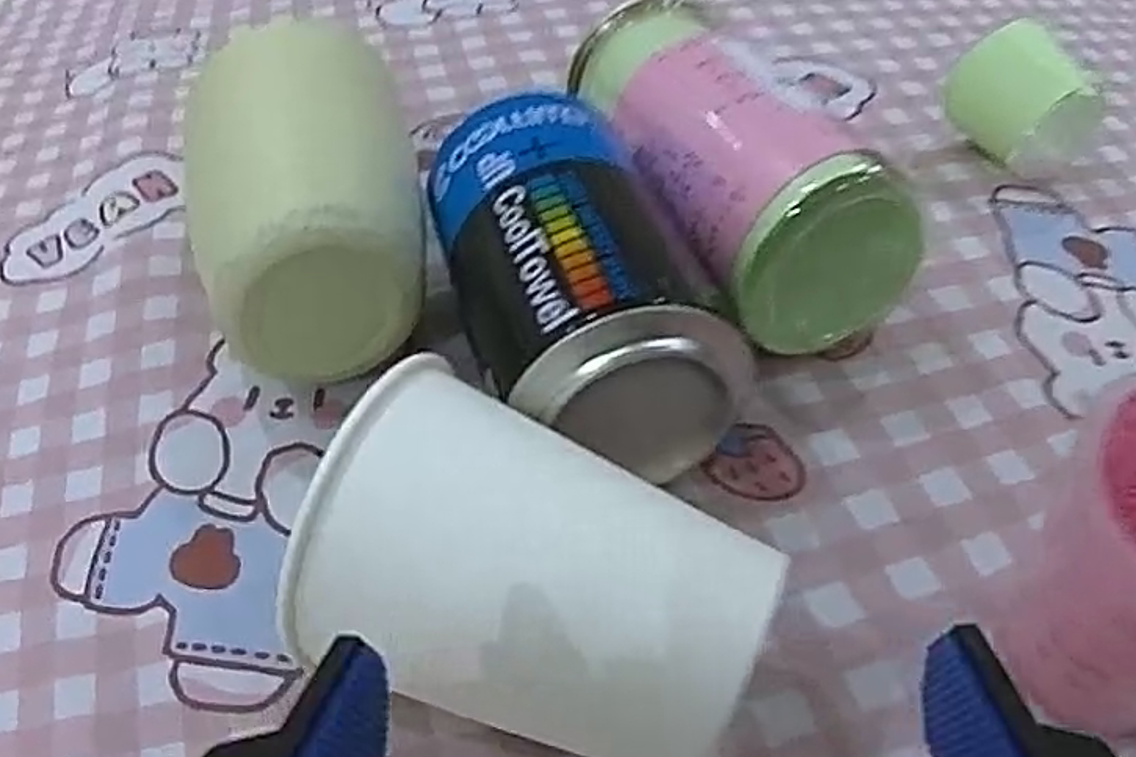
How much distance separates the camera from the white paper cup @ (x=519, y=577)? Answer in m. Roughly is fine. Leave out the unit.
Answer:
0.17
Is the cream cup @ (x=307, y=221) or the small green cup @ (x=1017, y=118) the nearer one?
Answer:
cream cup
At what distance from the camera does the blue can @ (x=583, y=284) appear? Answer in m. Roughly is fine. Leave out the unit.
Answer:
0.22
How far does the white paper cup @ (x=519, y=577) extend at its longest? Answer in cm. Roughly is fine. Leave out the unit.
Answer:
9
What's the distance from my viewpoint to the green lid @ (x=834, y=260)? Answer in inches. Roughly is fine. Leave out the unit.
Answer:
11
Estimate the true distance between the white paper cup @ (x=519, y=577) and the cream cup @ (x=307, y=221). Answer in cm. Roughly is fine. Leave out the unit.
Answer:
12
